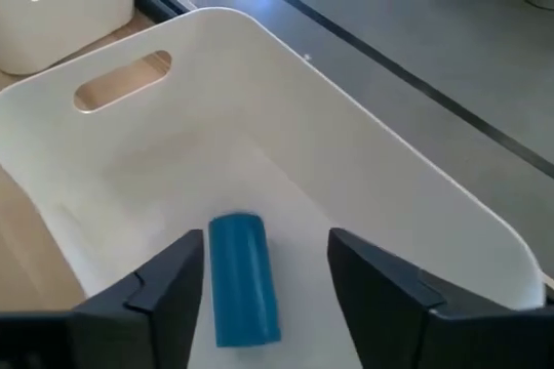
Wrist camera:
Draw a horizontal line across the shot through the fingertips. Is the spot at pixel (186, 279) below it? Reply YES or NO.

YES

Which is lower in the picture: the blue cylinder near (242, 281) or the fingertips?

the blue cylinder near (242, 281)

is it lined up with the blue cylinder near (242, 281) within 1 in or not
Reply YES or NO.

NO

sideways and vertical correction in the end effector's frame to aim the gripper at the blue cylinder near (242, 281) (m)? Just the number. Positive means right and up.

(-0.009, -0.046)

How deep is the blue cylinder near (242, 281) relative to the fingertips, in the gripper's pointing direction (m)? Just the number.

0.041

